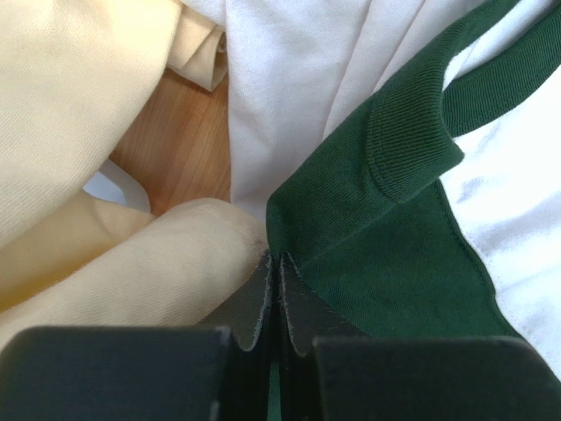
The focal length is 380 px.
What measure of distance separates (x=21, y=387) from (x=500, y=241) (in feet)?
0.672

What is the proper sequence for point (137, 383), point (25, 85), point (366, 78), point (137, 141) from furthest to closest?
point (137, 141) > point (366, 78) > point (25, 85) > point (137, 383)

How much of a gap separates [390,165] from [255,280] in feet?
0.217

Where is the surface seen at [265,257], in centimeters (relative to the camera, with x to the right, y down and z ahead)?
(-0.5, 1.7, 13.8)

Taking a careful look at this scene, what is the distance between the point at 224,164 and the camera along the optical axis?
219 mm

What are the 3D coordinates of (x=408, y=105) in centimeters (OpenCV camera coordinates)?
(4.6, -3.8, 13.8)

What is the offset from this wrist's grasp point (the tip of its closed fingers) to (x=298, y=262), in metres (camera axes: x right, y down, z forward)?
(0.009, 0.000, 0.002)

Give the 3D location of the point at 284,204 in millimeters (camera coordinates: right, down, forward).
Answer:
(1, -2, 151)

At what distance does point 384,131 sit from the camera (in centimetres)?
14.0

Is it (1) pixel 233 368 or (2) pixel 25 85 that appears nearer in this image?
(1) pixel 233 368

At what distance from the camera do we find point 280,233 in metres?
0.151

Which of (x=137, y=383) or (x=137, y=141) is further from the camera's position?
(x=137, y=141)

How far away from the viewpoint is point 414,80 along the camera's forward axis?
0.455 feet

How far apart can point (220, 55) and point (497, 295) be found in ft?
0.608

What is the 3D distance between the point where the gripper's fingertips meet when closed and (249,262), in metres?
0.011

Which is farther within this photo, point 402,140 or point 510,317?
point 510,317

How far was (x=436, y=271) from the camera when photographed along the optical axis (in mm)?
188

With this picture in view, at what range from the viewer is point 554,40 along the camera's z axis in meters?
0.156

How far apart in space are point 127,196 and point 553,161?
0.724 ft

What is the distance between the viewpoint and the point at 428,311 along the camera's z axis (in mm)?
191

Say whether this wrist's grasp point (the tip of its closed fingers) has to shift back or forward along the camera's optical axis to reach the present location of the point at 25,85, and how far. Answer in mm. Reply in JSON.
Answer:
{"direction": "back", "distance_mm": 33}

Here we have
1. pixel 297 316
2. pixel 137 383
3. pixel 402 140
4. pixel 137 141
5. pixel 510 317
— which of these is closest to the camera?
pixel 137 383

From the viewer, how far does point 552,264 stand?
19.5 cm

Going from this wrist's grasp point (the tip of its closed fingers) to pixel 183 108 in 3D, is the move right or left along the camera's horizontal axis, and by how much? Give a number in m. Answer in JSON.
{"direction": "left", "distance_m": 0.053}

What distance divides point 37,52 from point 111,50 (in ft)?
0.080

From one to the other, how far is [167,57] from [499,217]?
17.0 centimetres

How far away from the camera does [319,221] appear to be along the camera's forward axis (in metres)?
0.146
